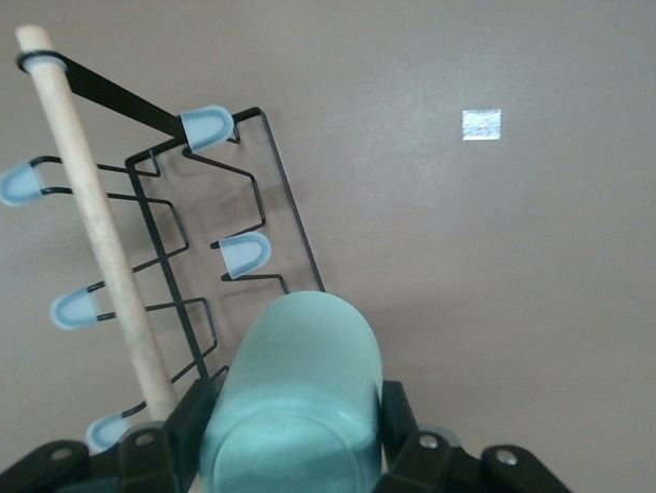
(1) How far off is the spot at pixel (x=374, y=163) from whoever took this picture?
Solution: 34.8 cm
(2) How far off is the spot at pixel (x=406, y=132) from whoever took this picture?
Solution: 34.4 cm
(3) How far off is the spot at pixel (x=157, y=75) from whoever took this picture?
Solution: 36.5 cm
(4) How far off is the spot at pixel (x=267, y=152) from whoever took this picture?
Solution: 35.8 cm
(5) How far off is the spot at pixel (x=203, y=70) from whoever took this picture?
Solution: 36.0 cm
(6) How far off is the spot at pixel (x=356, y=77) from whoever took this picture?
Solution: 34.5 cm
